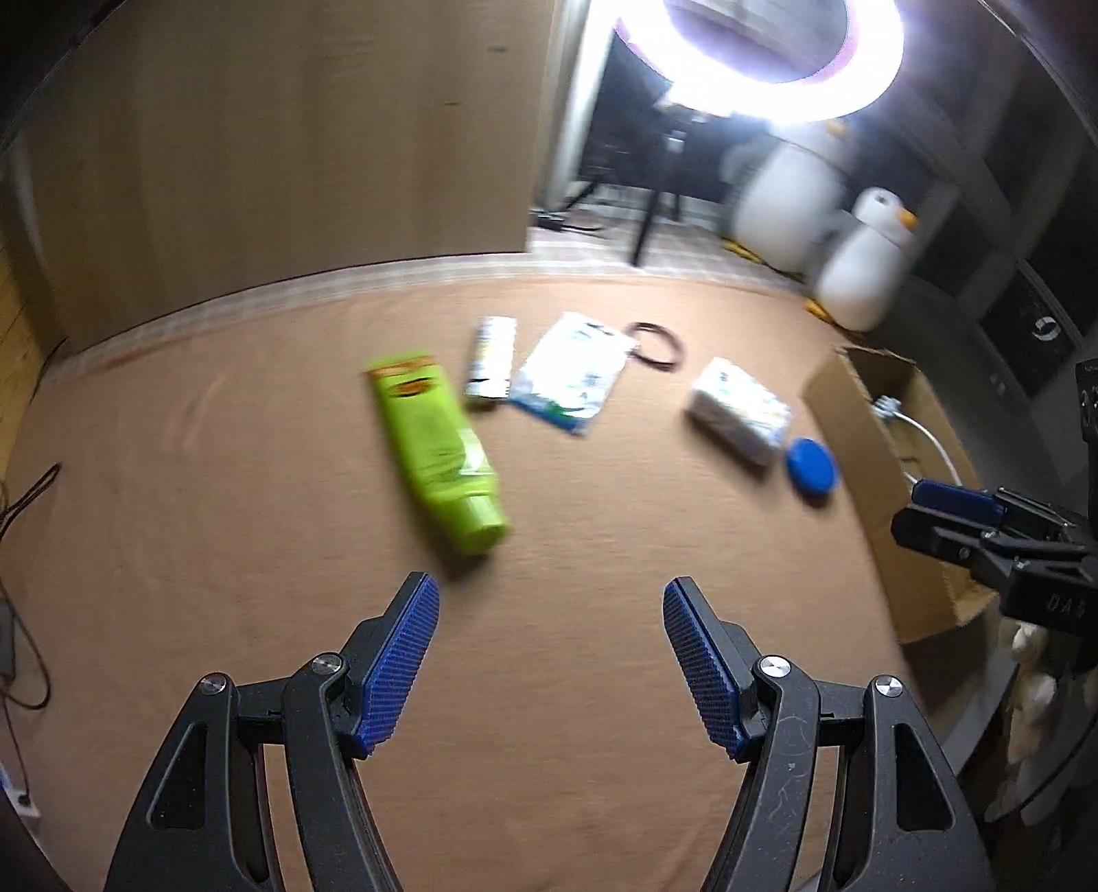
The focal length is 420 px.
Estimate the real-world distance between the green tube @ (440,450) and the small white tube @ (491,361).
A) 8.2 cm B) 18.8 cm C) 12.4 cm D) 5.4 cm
A) 8.2 cm
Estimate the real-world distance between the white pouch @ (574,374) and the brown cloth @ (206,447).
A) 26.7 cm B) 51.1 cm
A) 26.7 cm
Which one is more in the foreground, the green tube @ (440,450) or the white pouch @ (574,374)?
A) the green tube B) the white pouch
A) the green tube
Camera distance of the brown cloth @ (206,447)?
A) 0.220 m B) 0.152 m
A) 0.220 m
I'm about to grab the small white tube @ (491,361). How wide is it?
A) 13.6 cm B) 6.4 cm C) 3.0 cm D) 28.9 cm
C) 3.0 cm
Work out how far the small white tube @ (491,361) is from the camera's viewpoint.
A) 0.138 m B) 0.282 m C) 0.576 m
B) 0.282 m
